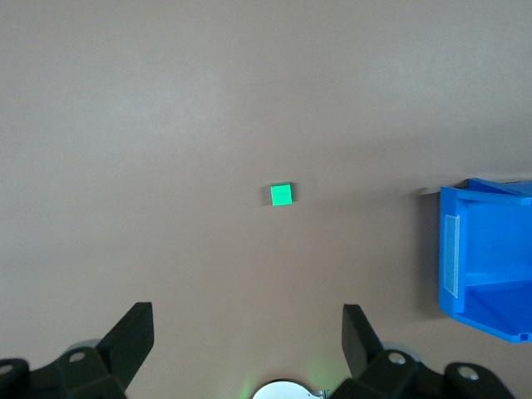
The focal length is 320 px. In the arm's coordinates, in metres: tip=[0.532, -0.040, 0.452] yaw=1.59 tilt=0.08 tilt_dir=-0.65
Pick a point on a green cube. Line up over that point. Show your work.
Green cube: pixel (281, 190)
Spot straight below the gripper: (274, 202)
Offset right in the picture ≈ 0.013 m
Offset up in the picture ≈ 0.021 m
Picture right, in the arm's axes = (cos(yaw), sin(yaw)) = (cos(1.59), sin(1.59)) = (-0.019, 1.000)
Picture up, in the arm's axes = (-sin(yaw), cos(yaw)) = (-1.000, -0.019)
Move = offset right × picture right + offset up × picture up = 0.013 × (-0.019, 1.000) + 0.021 × (-1.000, -0.019) = (-0.021, 0.013) m
New position = tip + move = (0.532, -0.040) + (-0.021, 0.013) = (0.511, -0.027) m
Distance to move = √((-0.021)² + 0.013²) = 0.025 m
Lined up already (within 0.02 m)? 0.025 ≥ 0.02, so no
